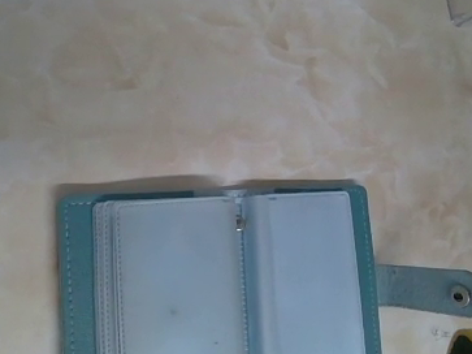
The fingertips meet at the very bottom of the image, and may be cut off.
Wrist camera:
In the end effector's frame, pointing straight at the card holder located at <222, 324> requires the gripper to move down.
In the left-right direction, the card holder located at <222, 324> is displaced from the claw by 13 millimeters right.
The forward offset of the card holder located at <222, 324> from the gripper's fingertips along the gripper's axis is 89 millimeters.
